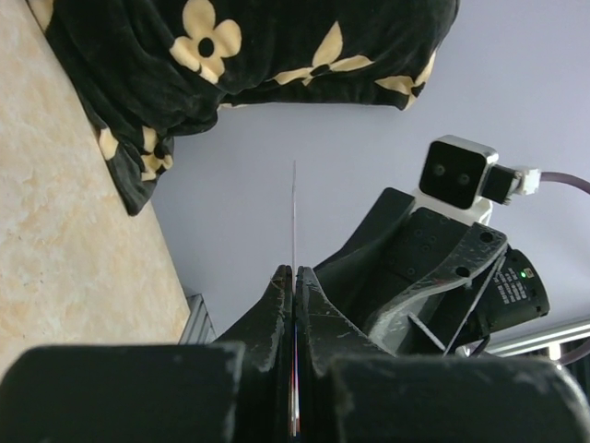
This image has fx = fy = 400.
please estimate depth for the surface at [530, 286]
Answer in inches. 11.6 inches
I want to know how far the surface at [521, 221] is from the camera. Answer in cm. 80.1 centimetres
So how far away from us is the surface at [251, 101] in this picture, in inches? 26.3 inches
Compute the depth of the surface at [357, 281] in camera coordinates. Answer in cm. 24.1 centimetres
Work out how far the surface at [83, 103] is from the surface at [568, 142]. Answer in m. 0.850 metres
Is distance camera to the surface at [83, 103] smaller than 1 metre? yes
